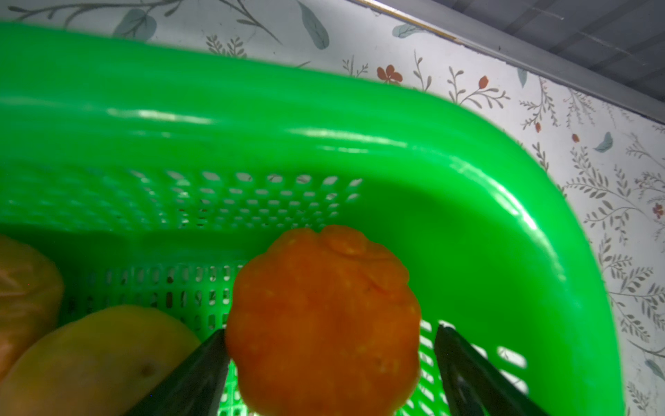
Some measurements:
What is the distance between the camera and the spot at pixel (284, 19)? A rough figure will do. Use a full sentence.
From where the picture was taken, the spot at pixel (284, 19) is about 142 mm away.
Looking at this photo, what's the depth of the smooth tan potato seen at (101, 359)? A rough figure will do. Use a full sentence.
Looking through the camera, the smooth tan potato seen at (101, 359) is about 71 mm away.
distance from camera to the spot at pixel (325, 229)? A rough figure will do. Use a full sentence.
In this image, the depth of the spot at pixel (325, 229) is roughly 93 mm.
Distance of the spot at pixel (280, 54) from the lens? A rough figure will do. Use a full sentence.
The spot at pixel (280, 54) has a depth from the camera of 141 mm.
